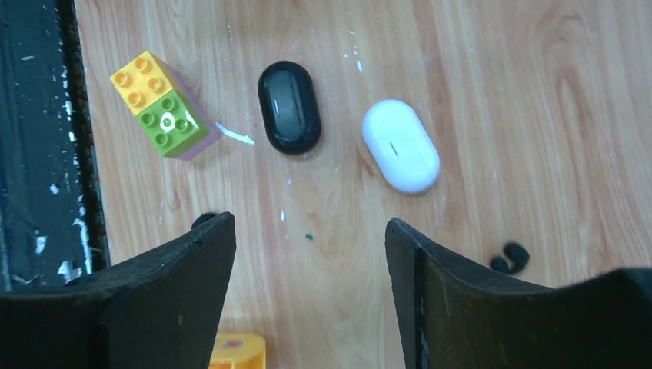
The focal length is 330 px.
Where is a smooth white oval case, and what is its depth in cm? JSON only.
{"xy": [394, 134], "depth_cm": 22.1}
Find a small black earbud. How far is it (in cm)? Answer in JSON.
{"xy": [517, 254], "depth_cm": 23.0}
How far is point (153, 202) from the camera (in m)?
0.250
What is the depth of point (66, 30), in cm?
25.8
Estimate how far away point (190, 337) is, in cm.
9.8
